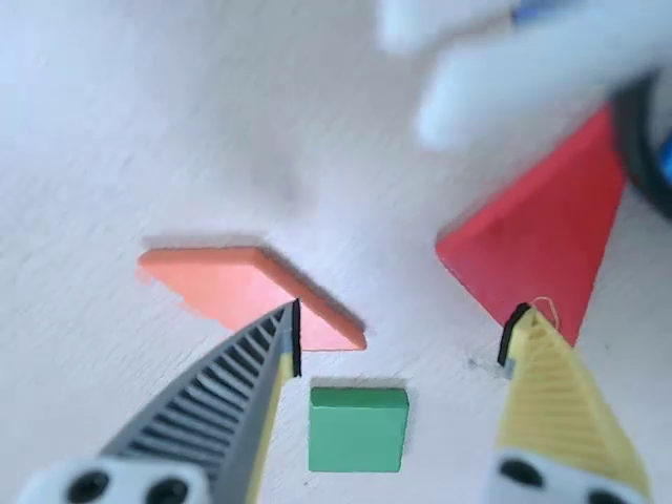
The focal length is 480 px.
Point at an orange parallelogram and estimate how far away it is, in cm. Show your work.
Location: (247, 289)
Endpoints: (139, 259), (359, 320)
Span in the image = sqrt((359 - 139)^2 + (320 - 259)^2) = 228 px
Real span ≈ 6.9 cm
Depth = focal length * real span / span in the image = 480 * 6.9 / 228 = 14.5 cm
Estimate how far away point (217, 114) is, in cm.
12.1
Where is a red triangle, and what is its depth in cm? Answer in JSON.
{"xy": [541, 253], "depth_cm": 14.0}
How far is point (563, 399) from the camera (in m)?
0.091
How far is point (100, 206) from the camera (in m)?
0.131
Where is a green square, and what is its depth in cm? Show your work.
Location: (357, 428)
Endpoints: (309, 425), (407, 427)
Span in the image = sqrt((407 - 309)^2 + (427 - 425)^2) = 98 px
Real span ≈ 3.3 cm
Depth = focal length * real span / span in the image = 480 * 3.3 / 98 = 16.2 cm
